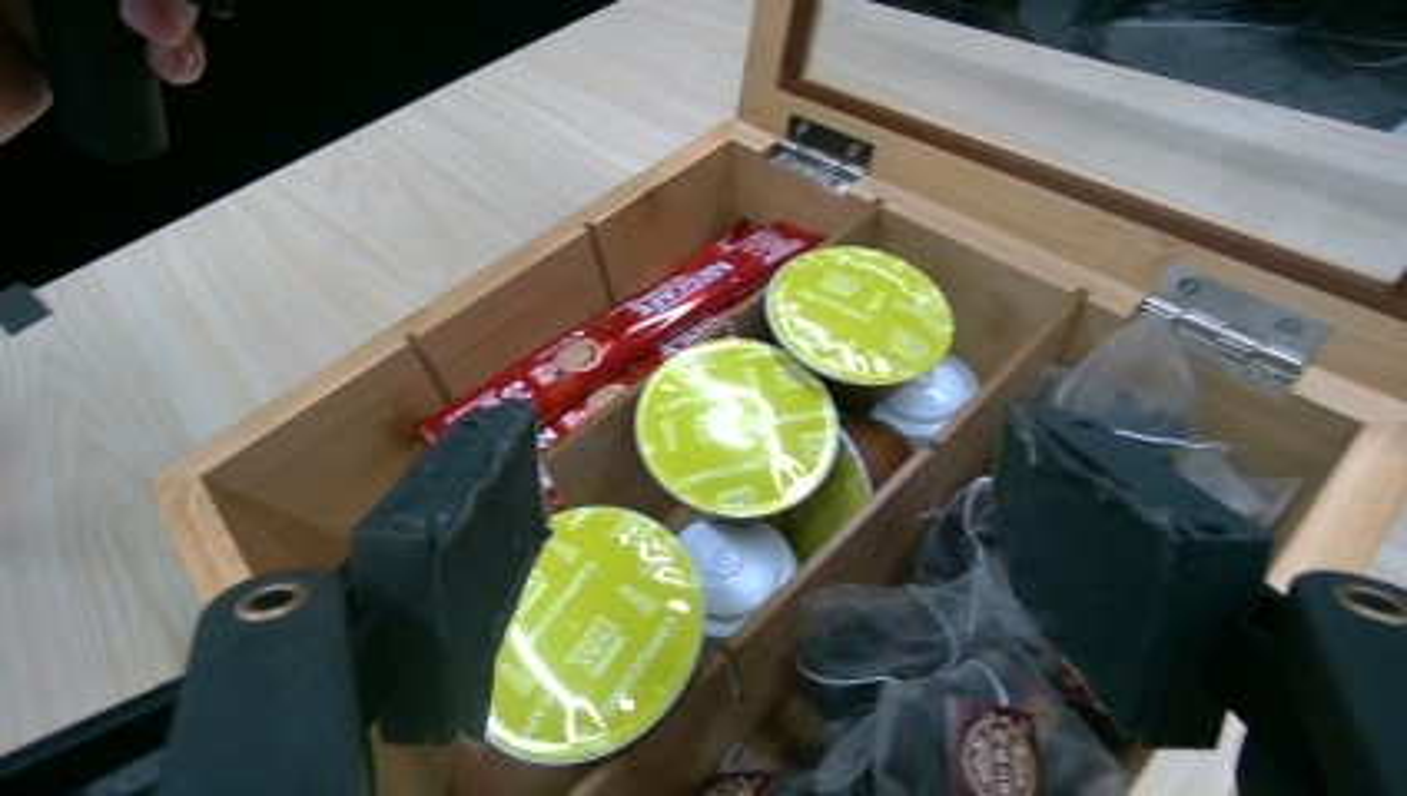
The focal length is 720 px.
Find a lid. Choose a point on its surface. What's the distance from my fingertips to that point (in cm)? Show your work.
Where the fingertips would meet: pixel (759, 452), depth ≈ 11.2 cm
Lid: pixel (735, 412), depth ≈ 19.0 cm
Forward = object depth − fingertip depth = 19.0 − 11.2 = 7.8 cm
Right of the fingertips ≈ 0.0 cm
Down from the fingertips ≈ -0.5 cm
Total distance = √(forward² + right² + down²) = √(7.8² + 0.0² + (-0.5)²) = 7.8 cm
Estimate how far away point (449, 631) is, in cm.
6.8
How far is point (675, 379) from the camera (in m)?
0.195
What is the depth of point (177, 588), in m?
0.263
